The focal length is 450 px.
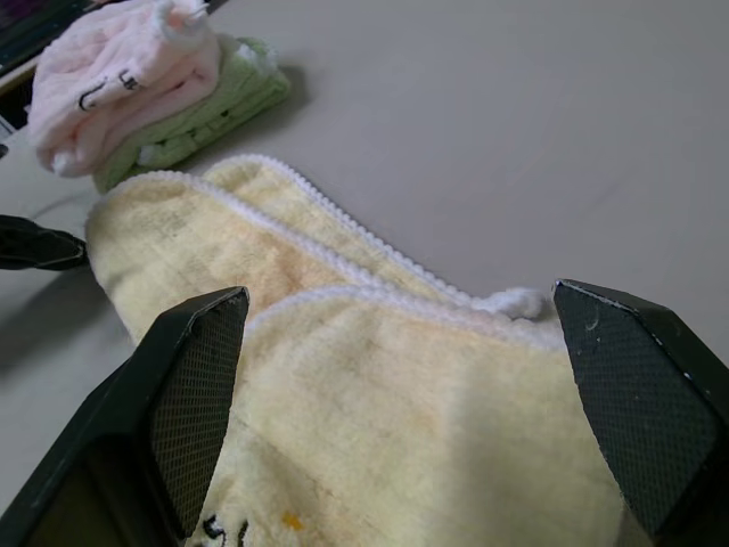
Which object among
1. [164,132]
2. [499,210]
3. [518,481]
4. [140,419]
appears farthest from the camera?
[164,132]

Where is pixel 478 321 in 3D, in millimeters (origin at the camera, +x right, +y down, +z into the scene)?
(44, 18, 166)

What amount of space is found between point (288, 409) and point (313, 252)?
87mm

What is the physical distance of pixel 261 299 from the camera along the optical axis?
0.223m

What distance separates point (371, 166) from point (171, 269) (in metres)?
0.131

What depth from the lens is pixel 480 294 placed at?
0.615 ft

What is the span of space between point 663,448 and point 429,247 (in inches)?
6.09

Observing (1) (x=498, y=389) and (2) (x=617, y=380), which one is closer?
(2) (x=617, y=380)

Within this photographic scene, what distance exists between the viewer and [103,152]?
1.066 feet

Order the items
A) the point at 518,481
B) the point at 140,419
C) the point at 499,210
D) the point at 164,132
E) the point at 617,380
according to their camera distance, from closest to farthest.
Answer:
the point at 140,419
the point at 617,380
the point at 518,481
the point at 499,210
the point at 164,132

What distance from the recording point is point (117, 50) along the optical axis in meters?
0.314

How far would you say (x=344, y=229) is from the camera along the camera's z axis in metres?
0.240

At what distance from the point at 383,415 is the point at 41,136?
0.312 meters

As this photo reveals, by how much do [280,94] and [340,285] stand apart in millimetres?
226

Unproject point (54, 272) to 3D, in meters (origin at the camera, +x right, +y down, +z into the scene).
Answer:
(-0.229, 0.000, 0.335)

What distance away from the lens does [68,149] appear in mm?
318

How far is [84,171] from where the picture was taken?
331 millimetres

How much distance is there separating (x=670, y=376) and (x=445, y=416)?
0.295 feet

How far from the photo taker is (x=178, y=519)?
6.4cm

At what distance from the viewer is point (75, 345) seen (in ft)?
0.879

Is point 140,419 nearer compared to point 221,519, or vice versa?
point 140,419

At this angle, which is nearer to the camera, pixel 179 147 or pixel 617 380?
pixel 617 380

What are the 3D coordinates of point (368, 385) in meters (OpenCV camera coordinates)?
(0.004, 0.042, 0.166)
